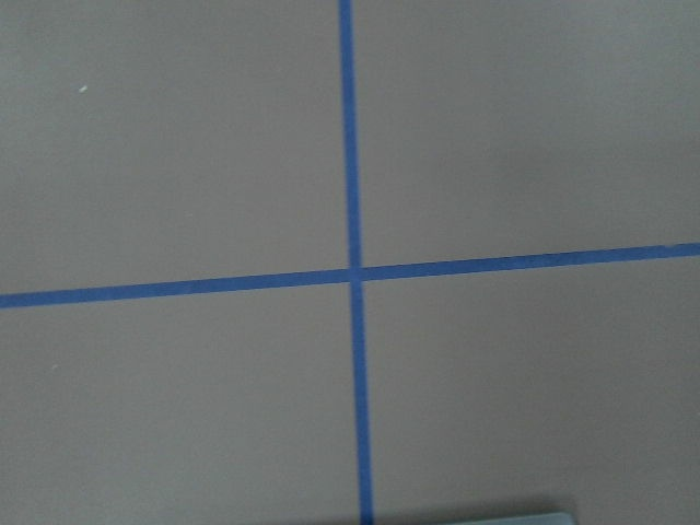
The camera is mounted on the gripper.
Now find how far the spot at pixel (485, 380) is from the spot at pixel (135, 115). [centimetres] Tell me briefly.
They're about 32.9 centimeters apart.

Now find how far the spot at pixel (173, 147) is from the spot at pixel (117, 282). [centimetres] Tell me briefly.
They're about 10.9 centimeters apart.

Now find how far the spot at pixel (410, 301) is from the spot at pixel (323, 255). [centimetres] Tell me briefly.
They're about 7.4 centimeters apart.

